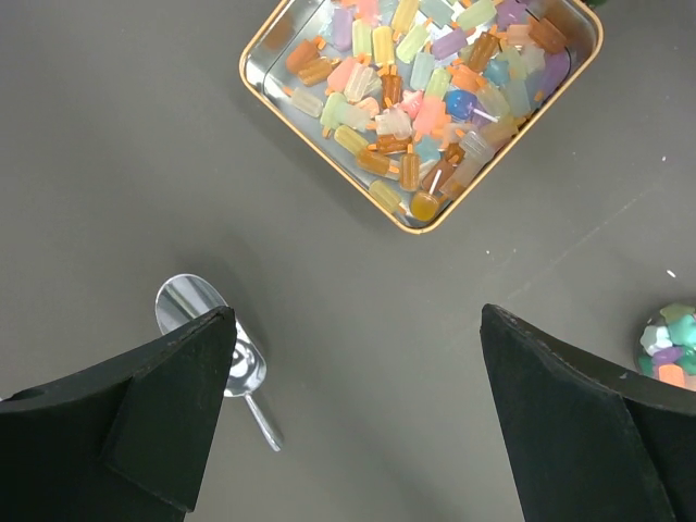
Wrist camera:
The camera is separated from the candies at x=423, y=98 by 0.328 m.
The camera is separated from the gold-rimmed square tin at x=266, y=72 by 0.332 m.
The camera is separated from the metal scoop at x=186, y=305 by 0.319 m.
